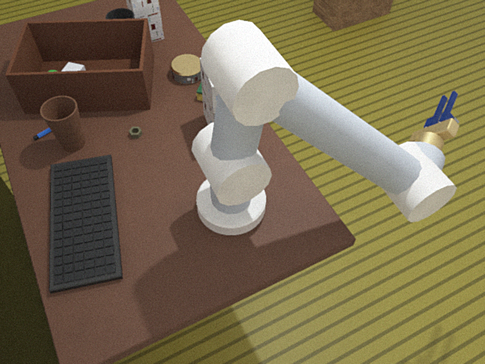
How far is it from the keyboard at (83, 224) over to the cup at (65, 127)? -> The estimated distance from the cup at (65, 127) to the keyboard at (83, 224) is 21.5cm.
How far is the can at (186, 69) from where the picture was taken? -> From the viewpoint of this photo, the can at (186, 69) is 116.2cm away.
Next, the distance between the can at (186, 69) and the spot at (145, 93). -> Between the can at (186, 69) and the spot at (145, 93), the distance is 14.0cm.
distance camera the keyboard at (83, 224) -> Along the camera's viewing axis, the keyboard at (83, 224) is 91.0cm out.
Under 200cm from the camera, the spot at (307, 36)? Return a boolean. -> False
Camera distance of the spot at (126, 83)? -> Looking through the camera, the spot at (126, 83) is about 105.3cm away.
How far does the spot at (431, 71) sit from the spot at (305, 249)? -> The spot at (431, 71) lies at a distance from the spot at (305, 249) of about 188.5cm.
